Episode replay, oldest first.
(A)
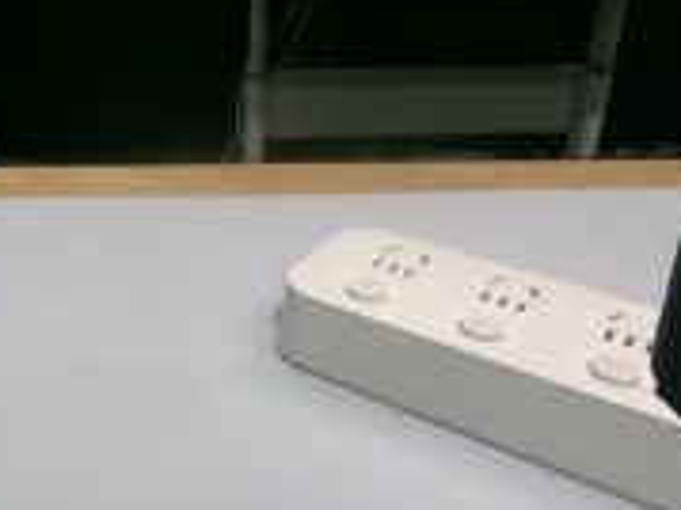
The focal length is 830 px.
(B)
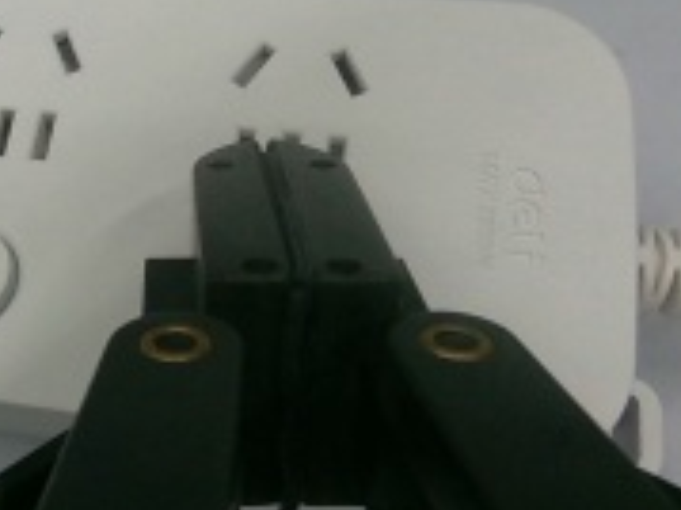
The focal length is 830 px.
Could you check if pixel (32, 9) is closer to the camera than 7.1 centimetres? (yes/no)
No.
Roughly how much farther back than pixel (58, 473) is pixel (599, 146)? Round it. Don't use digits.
Six centimetres.
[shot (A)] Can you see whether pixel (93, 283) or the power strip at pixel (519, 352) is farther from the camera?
Pixel (93, 283).
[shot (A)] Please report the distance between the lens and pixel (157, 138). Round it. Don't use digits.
Two hundred one centimetres.
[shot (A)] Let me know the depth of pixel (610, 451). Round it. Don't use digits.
Twenty-seven centimetres.
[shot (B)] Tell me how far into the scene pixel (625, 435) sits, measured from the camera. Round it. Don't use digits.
Fourteen centimetres.
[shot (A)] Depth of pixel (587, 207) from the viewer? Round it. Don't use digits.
Forty-eight centimetres.
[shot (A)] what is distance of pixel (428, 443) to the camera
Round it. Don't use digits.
Twenty-eight centimetres.
